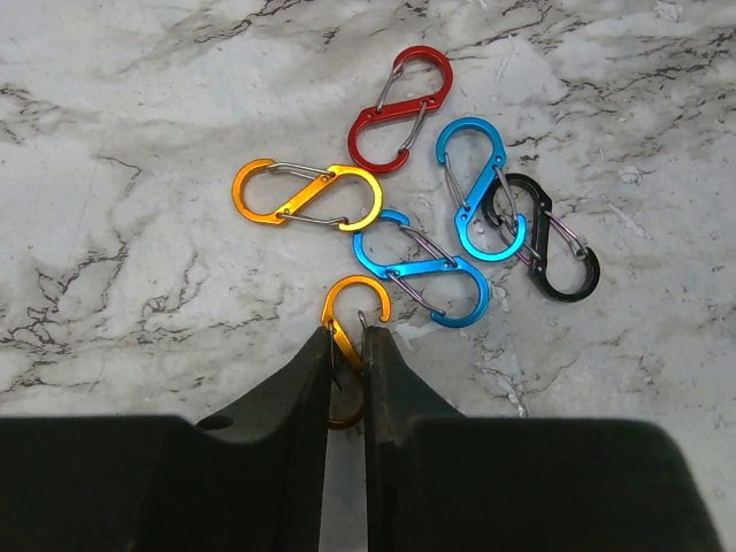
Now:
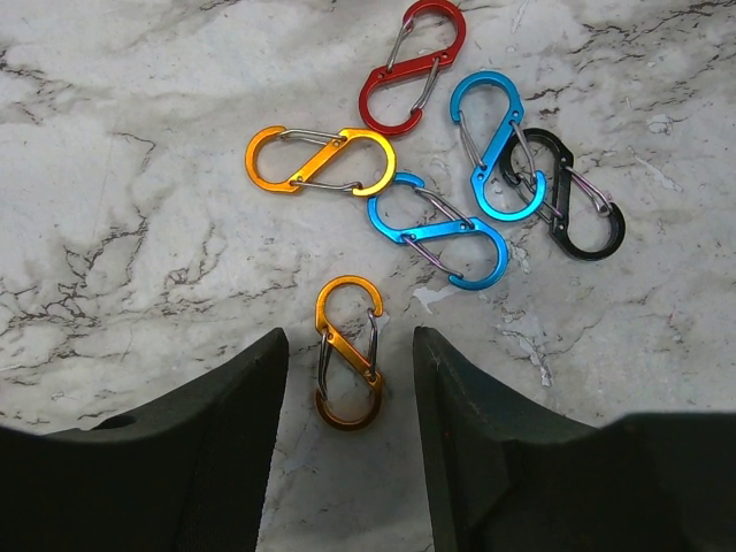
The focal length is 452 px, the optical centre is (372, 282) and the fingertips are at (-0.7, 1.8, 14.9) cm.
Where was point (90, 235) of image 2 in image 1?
[66, 258]
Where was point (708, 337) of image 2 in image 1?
[677, 379]
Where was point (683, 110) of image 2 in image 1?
[652, 164]
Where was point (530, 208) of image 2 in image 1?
[511, 250]
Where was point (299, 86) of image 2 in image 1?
[289, 121]
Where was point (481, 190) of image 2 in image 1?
[464, 230]
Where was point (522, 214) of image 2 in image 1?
[503, 255]
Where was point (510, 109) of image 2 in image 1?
[493, 154]
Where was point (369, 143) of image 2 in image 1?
[357, 179]
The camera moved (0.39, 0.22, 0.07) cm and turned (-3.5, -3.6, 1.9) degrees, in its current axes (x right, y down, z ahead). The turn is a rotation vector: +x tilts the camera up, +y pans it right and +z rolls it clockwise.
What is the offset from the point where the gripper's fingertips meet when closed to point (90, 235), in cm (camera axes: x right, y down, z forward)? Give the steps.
Match in image 1: (66, 258)
Lens distortion: small, but there's too little parallax to triangulate reliably
Depth by eye ~ 15.5 cm
Right of the camera = (x - centre x) * depth / focal length = (90 - 372) * 15.5 / 452 = -9.7 cm
Down from the camera = (y - centre y) * depth / focal length = (235 - 282) * 15.5 / 452 = -1.6 cm
Offset = (right, down, depth) - fingertips = (-9.7, -1.6, 15.5) - (-0.7, 1.8, 14.9) = (-9.0, -3.4, 0.6) cm
If I closed now, would that point be between the fingertips? no
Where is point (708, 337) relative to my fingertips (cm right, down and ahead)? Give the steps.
Match in image 1: (677, 379)
Lens distortion: small, but there's too little parallax to triangulate reliably
Depth by eye ~ 15.2 cm
Right of the camera ~ 11.5 cm
Down from the camera ~ 1.9 cm
Offset = (right, down, depth) - fingertips = (11.5, 1.9, 15.2) - (-0.7, 1.8, 14.9) = (12.2, 0.1, 0.3) cm
If I closed now, would that point be between the fingertips? no
